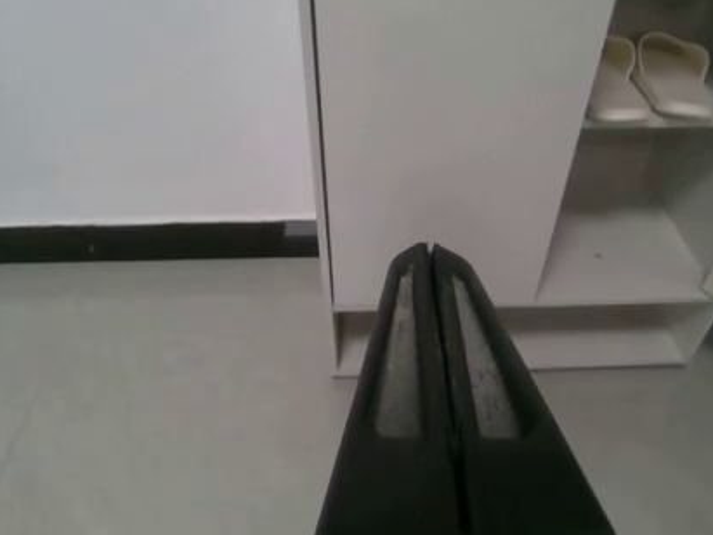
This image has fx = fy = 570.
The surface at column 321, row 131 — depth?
Its depth is about 58.7 centimetres.
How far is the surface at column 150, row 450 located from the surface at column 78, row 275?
About 40.0 centimetres apart.
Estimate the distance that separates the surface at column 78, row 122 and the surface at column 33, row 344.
About 36.2 centimetres apart.
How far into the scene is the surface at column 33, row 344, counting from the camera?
It's roughly 93.4 centimetres from the lens.
